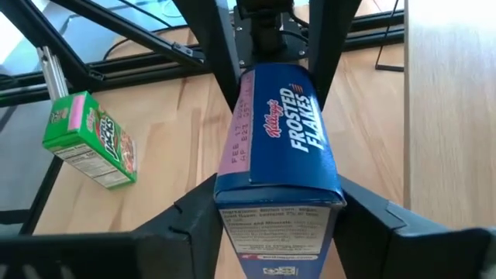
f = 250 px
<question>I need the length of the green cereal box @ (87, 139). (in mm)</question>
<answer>Approx. 125 millimeters</answer>
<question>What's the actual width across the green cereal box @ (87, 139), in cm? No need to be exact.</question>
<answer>Approx. 8 centimeters</answer>
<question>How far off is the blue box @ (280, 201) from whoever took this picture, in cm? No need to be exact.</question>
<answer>Approx. 8 centimeters</answer>
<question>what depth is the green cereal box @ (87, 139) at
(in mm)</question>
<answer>Approx. 275 millimeters</answer>
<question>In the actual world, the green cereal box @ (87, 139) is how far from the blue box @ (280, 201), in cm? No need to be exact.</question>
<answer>Approx. 28 centimeters</answer>
